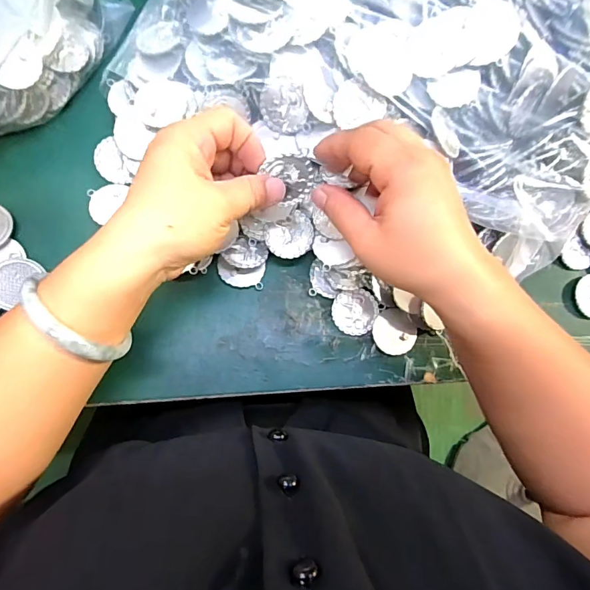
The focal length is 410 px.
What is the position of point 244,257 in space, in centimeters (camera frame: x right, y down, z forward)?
(-4.0, -2.7, 31.8)

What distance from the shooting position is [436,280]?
0.761ft

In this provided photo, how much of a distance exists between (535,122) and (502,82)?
38mm

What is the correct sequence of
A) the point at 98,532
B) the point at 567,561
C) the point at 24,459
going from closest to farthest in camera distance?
the point at 98,532 < the point at 567,561 < the point at 24,459

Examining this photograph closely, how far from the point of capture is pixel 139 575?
147mm

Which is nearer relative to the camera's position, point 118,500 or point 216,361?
point 118,500

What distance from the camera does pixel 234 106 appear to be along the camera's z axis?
33.0 cm

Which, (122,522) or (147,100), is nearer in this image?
(122,522)

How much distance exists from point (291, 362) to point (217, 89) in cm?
21.4

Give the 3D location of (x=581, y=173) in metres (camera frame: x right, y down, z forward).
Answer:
(0.207, -0.086, 0.321)

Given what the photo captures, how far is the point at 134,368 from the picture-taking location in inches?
12.13

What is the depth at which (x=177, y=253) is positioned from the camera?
0.230 meters

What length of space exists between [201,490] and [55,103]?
0.317 metres

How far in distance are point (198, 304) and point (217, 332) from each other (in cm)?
2.7

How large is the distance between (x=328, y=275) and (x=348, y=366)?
0.245 feet

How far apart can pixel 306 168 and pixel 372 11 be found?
133 mm

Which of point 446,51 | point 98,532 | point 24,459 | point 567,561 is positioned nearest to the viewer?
point 98,532

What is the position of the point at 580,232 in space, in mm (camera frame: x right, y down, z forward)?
(244, -51, 373)

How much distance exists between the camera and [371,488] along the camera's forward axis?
20.3 cm

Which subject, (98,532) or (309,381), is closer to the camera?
(98,532)

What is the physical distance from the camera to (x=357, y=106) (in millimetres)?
313

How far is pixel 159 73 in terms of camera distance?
12.58 inches

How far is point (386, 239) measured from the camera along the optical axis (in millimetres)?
235
